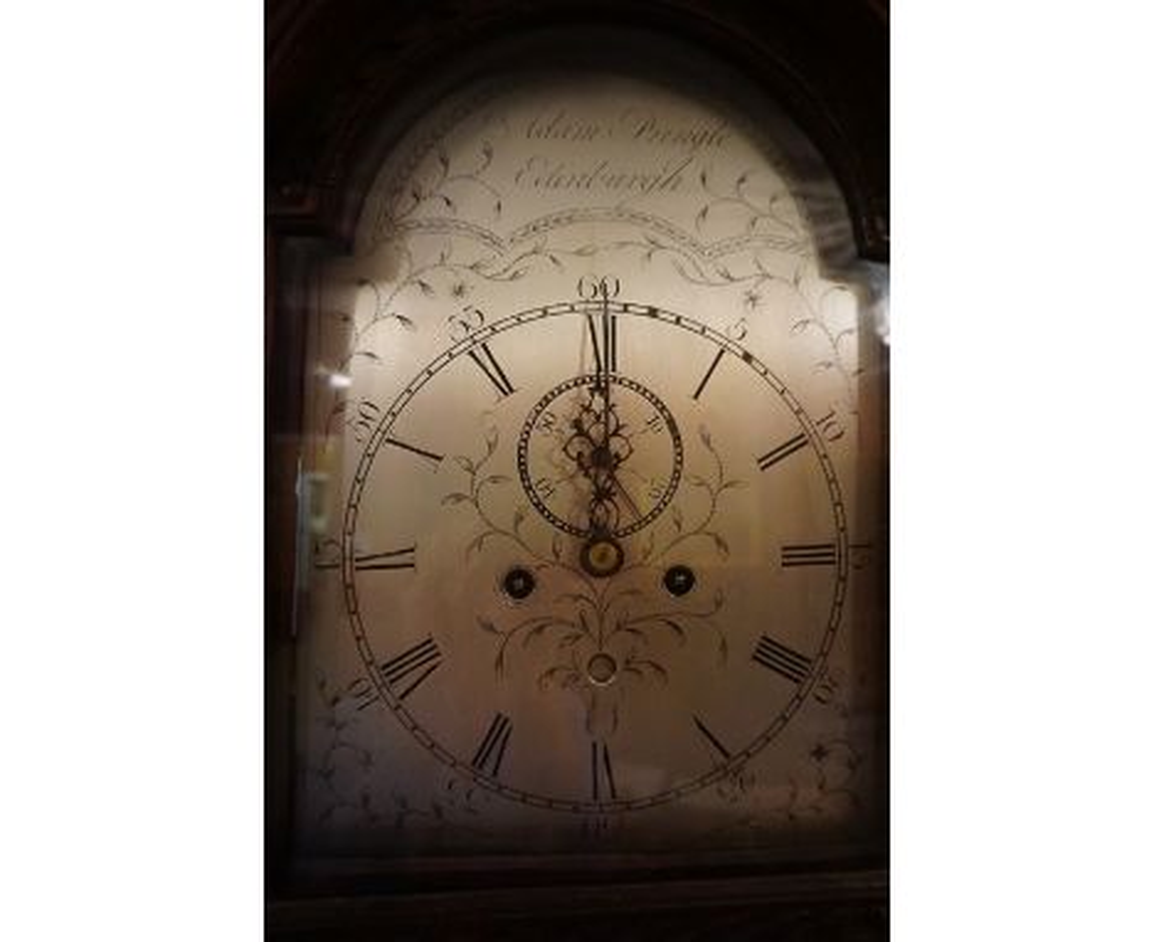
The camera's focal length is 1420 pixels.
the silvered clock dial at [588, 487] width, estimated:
31.4cm
